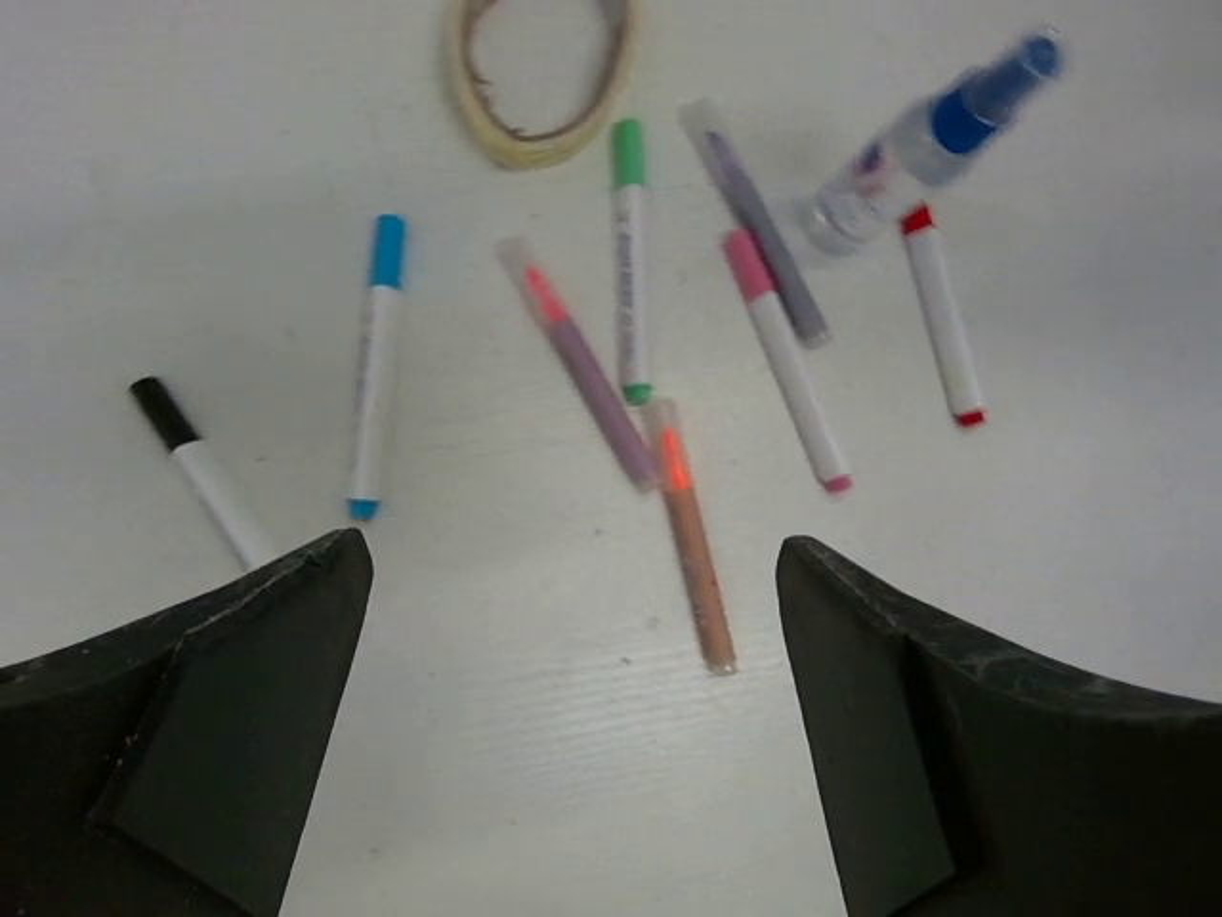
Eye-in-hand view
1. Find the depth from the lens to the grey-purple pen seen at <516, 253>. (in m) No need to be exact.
0.32m
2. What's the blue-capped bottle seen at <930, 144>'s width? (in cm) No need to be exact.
3cm
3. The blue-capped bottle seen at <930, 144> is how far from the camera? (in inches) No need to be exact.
10in
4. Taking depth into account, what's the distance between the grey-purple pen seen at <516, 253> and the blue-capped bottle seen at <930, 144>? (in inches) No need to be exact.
6in
